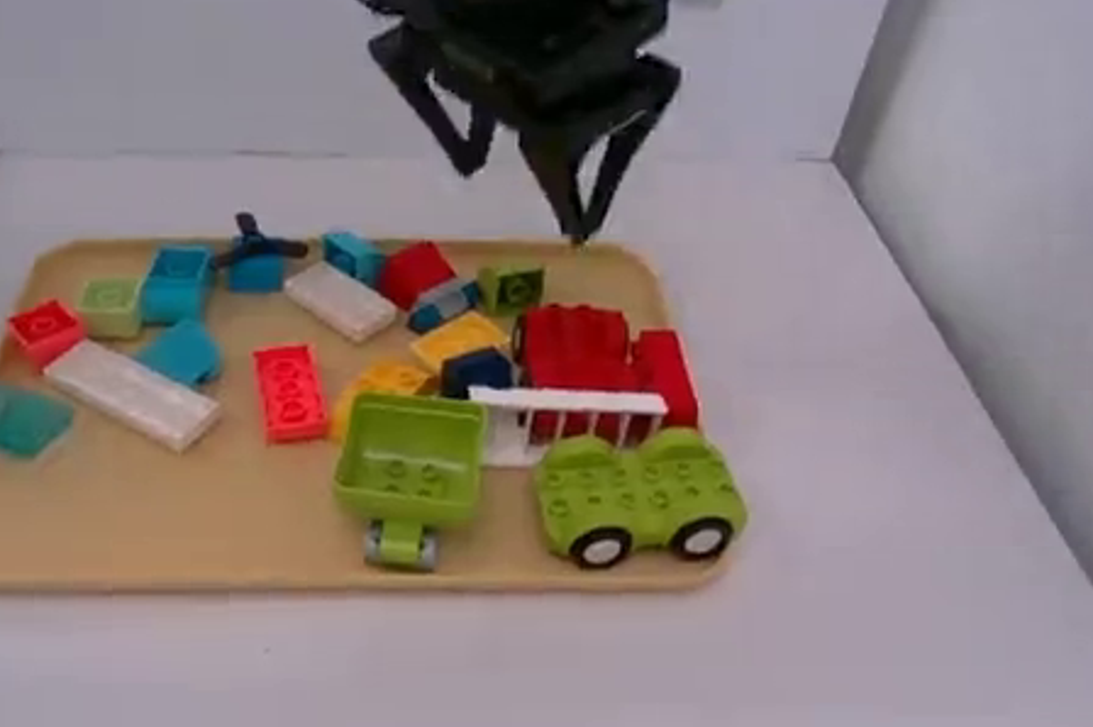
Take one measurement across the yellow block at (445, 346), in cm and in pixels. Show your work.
True size ≈ 4.9 cm
Edge pixels: (417, 358), (497, 325)
Apparent size = sqrt((497 - 417)^2 + (358 - 325)^2) = 87 px
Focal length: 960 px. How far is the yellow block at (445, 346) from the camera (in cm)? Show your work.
Distance from the camera = focal length * true size / apparent size = 960 * 4.9 / 87 = 54.1 cm
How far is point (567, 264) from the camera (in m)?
0.614
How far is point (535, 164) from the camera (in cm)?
36.3
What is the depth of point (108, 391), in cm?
50.1
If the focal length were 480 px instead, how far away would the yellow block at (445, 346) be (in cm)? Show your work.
Distance from the camera = focal length * true size / apparent size = 480 * 4.9 / 87 = 27.0 cm
